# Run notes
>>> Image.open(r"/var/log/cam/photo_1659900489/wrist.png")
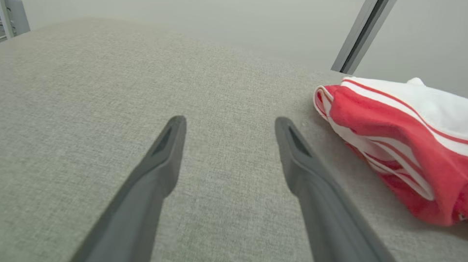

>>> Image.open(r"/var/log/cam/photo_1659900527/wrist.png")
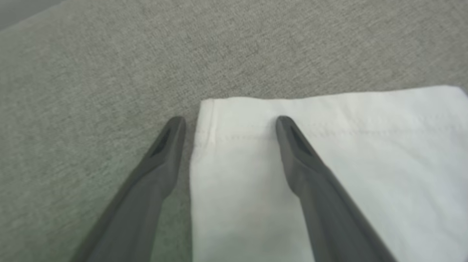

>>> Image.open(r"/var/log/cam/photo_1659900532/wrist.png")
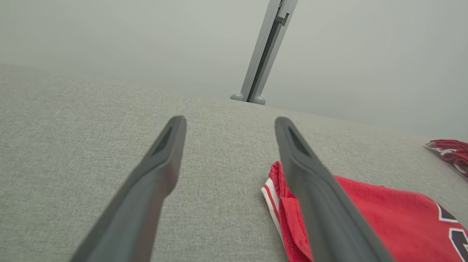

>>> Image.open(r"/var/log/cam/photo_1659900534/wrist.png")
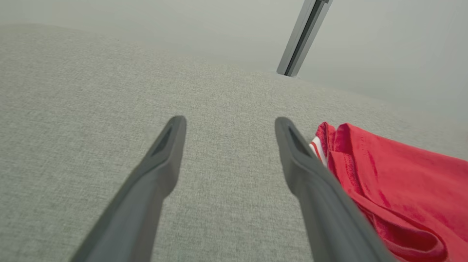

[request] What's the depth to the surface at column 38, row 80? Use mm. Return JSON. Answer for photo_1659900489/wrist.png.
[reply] {"value_mm": 228}
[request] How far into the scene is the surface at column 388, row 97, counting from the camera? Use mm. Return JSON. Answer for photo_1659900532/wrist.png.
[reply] {"value_mm": 824}
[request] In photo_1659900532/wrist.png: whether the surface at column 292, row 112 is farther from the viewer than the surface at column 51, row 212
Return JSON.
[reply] {"value": true}
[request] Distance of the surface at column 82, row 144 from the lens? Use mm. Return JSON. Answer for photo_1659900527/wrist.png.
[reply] {"value_mm": 108}
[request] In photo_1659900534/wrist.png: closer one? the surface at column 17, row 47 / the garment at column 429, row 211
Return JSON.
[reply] {"value": "garment at column 429, row 211"}
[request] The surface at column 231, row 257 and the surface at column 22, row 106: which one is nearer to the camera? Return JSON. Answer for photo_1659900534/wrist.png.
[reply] {"value": "surface at column 231, row 257"}
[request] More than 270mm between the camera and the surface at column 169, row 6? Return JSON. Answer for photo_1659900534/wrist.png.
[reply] {"value": true}
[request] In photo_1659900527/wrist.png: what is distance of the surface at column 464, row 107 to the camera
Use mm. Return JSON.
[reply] {"value_mm": 103}
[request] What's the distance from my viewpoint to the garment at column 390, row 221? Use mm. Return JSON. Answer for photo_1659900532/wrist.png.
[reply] {"value_mm": 221}
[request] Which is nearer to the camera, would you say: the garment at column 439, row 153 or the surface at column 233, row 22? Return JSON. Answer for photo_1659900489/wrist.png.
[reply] {"value": "garment at column 439, row 153"}
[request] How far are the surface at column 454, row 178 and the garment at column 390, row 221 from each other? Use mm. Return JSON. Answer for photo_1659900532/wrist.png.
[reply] {"value_mm": 293}
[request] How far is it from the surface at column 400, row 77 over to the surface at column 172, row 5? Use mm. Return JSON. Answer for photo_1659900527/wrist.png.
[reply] {"value_mm": 119}
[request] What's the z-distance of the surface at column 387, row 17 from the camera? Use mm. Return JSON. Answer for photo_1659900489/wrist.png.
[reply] {"value_mm": 579}
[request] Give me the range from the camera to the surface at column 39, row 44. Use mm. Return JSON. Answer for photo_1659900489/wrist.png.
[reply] {"value_mm": 290}
